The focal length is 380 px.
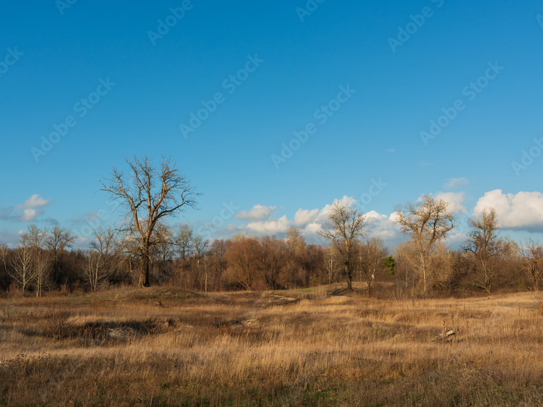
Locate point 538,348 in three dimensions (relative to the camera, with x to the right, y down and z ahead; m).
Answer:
(8.31, 4.54, 11.93)

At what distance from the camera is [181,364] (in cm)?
931

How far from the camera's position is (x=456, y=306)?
2849 centimetres

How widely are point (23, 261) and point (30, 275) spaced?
2.91 metres

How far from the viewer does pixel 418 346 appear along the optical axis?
42.4 feet

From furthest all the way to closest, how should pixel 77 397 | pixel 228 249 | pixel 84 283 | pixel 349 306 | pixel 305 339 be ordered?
pixel 228 249 > pixel 84 283 > pixel 349 306 > pixel 305 339 > pixel 77 397

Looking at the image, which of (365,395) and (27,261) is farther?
(27,261)

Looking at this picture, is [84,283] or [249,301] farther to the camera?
[84,283]

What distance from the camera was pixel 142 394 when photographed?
690 centimetres

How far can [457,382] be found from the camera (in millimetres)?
7547

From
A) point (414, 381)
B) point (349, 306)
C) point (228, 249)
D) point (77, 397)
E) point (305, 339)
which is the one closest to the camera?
point (77, 397)

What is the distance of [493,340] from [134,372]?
13141 millimetres

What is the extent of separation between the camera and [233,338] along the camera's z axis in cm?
1556

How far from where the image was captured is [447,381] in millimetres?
7597

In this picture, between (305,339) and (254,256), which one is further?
(254,256)

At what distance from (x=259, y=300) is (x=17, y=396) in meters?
29.4

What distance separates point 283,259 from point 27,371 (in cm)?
6620

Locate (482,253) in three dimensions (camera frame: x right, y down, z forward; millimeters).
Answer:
(29142, 6954, 52733)

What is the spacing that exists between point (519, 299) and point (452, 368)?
3031cm

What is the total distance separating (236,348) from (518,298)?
33536 millimetres

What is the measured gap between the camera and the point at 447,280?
175 feet

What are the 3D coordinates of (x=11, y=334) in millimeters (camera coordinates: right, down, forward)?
(-9106, 4589, 12955)

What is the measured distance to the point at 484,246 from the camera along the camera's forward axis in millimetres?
52804
